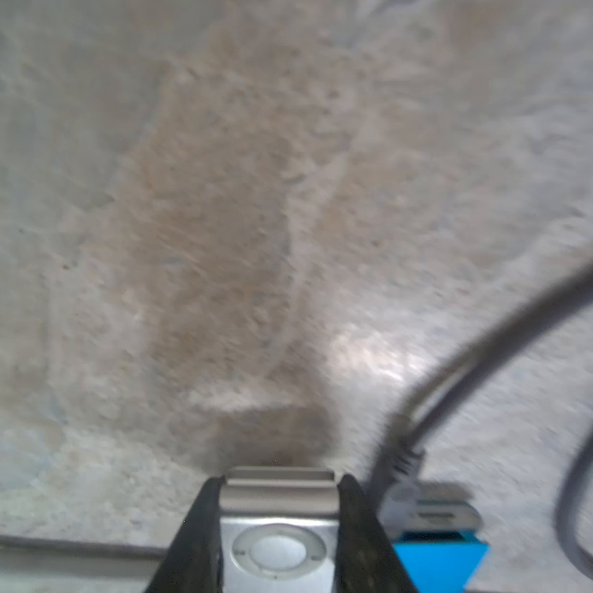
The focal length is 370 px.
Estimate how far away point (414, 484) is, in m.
0.10
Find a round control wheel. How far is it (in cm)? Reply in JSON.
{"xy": [276, 550], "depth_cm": 7.6}
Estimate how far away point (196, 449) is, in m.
0.10
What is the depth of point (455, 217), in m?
0.07
